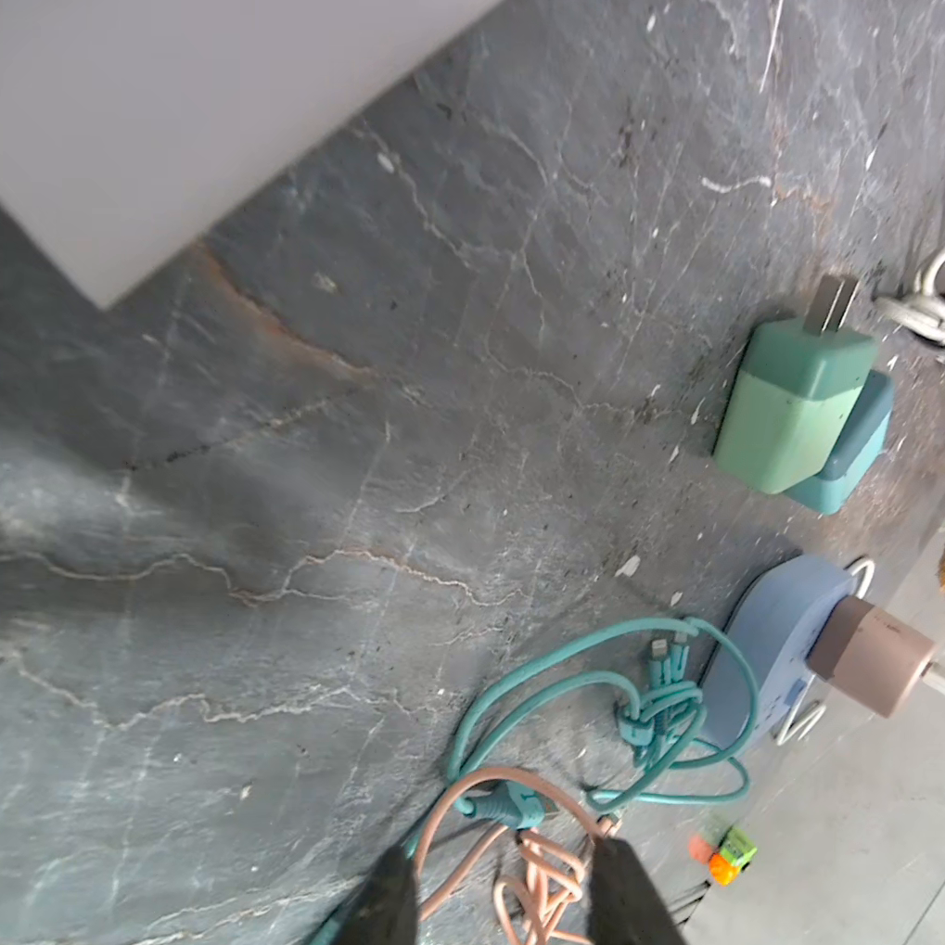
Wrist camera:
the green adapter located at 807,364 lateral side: Right
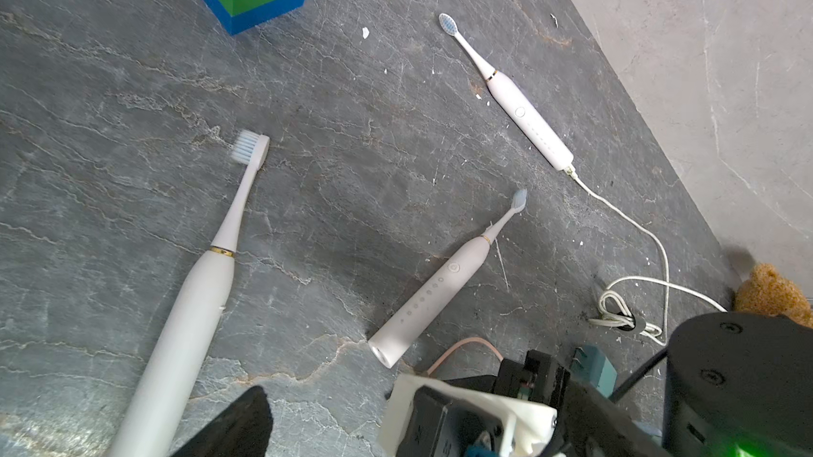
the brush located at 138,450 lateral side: Left
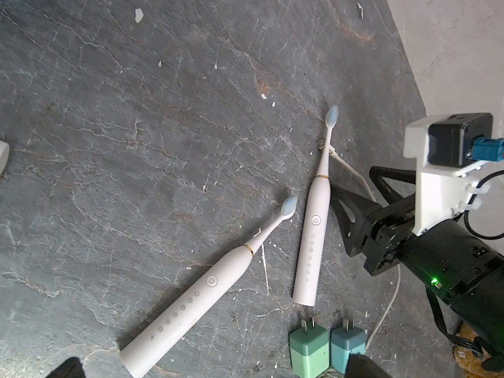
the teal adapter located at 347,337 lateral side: Right
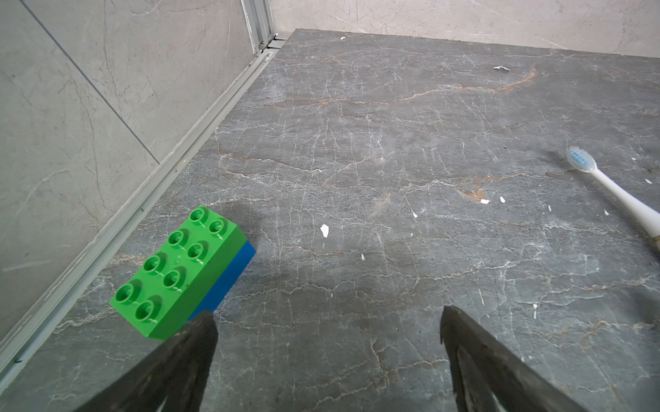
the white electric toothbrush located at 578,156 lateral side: Right
